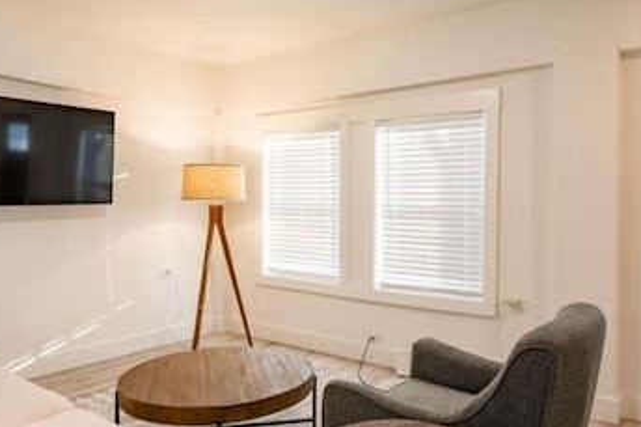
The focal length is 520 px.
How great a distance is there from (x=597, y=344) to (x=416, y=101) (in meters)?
2.48

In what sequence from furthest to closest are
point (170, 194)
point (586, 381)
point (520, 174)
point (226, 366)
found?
point (170, 194) → point (520, 174) → point (226, 366) → point (586, 381)

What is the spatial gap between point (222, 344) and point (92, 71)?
8.28ft

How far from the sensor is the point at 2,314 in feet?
12.5

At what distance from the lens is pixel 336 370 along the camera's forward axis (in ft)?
13.2

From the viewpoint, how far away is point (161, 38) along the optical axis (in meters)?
4.32

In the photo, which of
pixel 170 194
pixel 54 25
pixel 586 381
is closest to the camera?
pixel 586 381

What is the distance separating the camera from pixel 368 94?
13.4ft

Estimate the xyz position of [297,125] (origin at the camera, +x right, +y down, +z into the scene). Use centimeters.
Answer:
(-19, -78, 459)

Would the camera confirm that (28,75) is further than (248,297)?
No

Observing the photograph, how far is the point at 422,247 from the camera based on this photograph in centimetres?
389

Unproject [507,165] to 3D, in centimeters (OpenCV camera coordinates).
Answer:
(128, -33, 342)

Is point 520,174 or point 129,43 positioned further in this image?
point 129,43

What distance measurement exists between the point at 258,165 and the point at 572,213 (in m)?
2.84

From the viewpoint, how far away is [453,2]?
11.1ft

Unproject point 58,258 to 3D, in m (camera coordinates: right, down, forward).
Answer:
(-1.95, 0.33, 4.10)

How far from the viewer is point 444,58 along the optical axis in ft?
11.9

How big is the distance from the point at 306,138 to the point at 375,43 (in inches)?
41.1

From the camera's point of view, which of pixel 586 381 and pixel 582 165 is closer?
pixel 586 381

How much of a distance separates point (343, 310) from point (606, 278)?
6.86ft

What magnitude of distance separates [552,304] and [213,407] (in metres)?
2.17

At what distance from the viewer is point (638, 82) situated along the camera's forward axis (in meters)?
2.92

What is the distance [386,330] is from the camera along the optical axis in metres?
4.07
